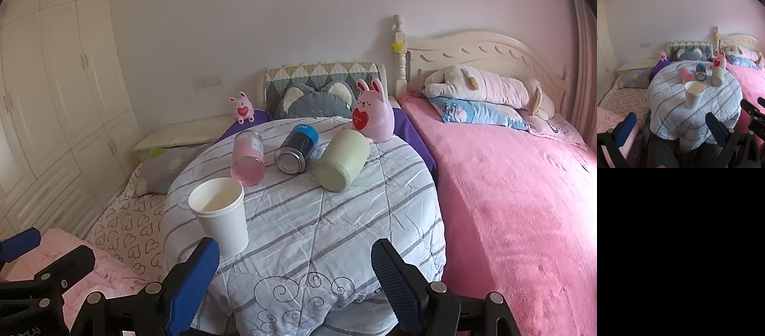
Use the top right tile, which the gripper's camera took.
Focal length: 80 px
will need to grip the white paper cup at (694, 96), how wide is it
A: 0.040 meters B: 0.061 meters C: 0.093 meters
B
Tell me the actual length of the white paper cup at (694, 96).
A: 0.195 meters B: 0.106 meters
B
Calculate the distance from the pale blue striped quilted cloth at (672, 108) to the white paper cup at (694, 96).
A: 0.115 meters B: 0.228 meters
A
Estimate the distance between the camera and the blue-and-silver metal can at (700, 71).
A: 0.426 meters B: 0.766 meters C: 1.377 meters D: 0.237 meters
A
